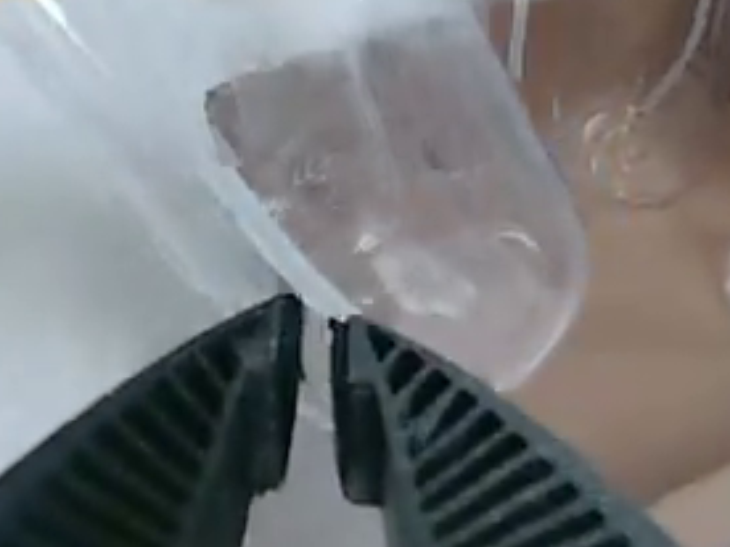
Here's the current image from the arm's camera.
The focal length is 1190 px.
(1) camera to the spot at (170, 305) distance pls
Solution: Approx. 33.4 cm.
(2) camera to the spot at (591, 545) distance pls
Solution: Approx. 9.6 cm.
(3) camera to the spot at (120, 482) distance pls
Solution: Approx. 10.5 cm.
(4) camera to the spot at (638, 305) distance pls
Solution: Approx. 32.5 cm.
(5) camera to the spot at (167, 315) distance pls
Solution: Approx. 33.1 cm.
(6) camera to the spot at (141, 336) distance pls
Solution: Approx. 32.6 cm.
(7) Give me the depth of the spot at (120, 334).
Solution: Approx. 32.7 cm.
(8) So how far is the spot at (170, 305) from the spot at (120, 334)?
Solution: Approx. 1.6 cm.
